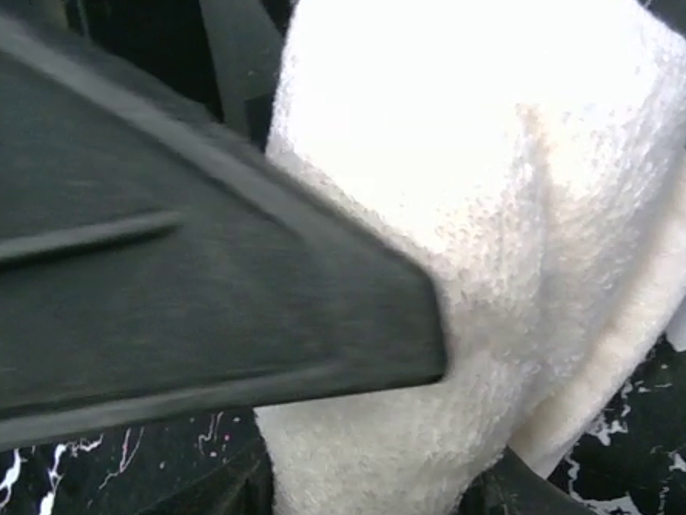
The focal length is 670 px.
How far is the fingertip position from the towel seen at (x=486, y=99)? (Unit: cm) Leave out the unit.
8.1

